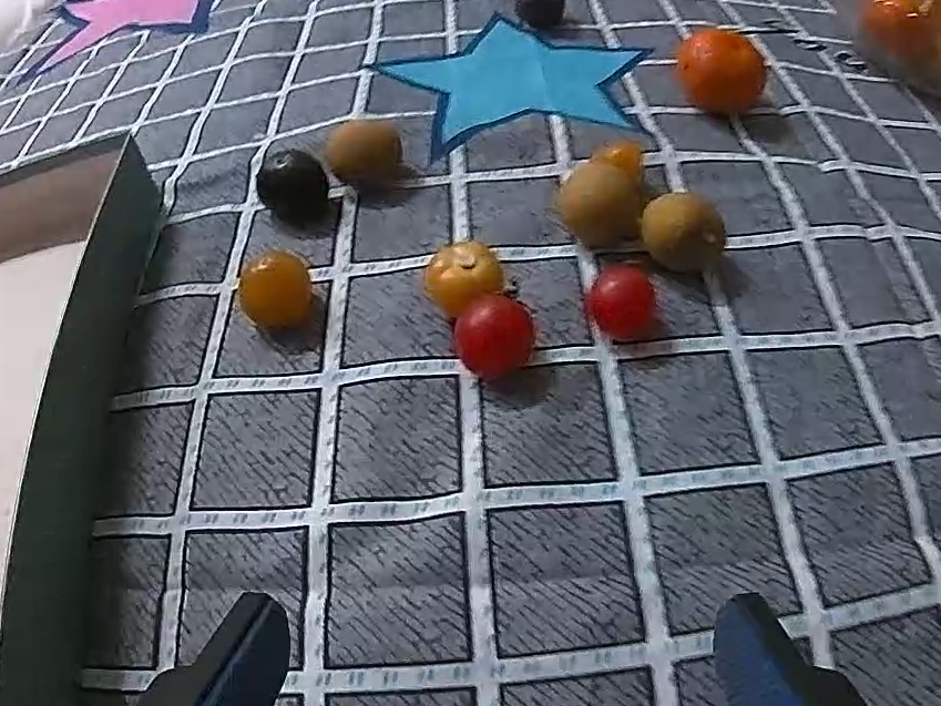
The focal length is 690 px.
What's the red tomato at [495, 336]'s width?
Close to 2.1 centimetres.
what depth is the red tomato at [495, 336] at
That's 17.6 centimetres.
